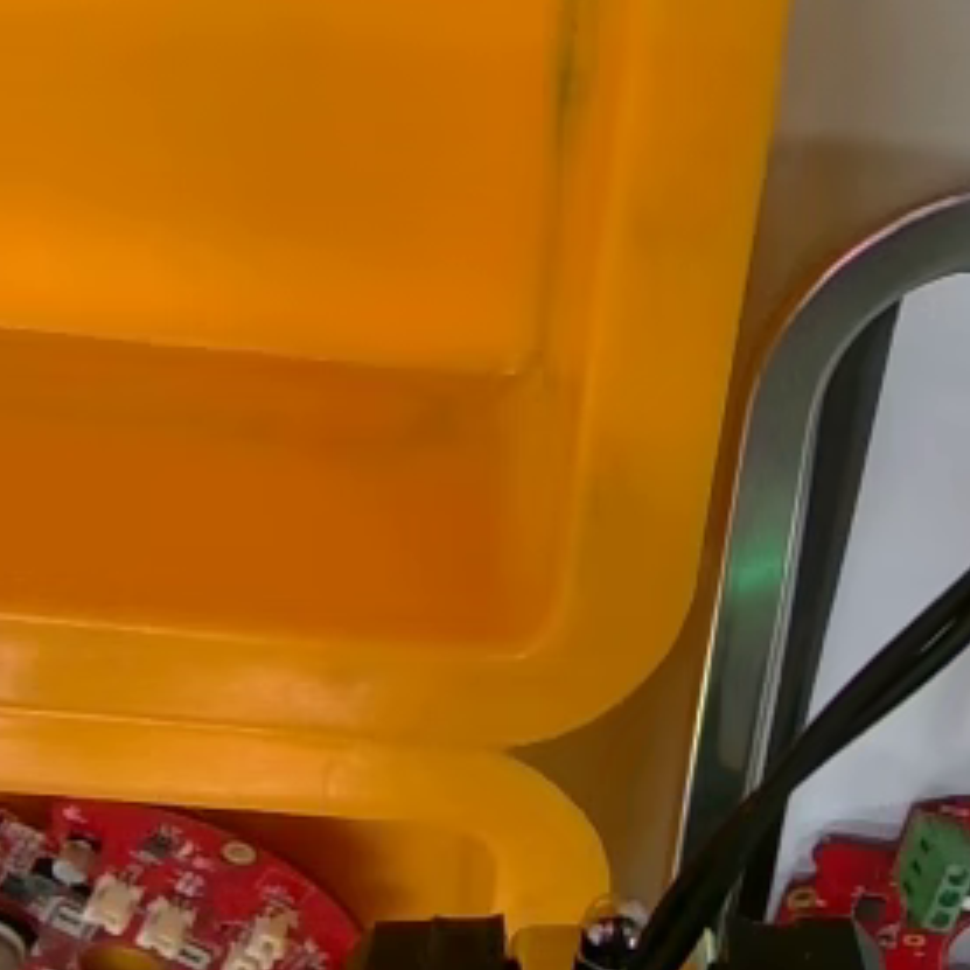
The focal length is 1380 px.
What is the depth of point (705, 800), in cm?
23.5
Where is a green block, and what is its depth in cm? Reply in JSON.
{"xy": [933, 873], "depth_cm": 25.9}
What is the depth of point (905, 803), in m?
0.268
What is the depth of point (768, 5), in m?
0.138
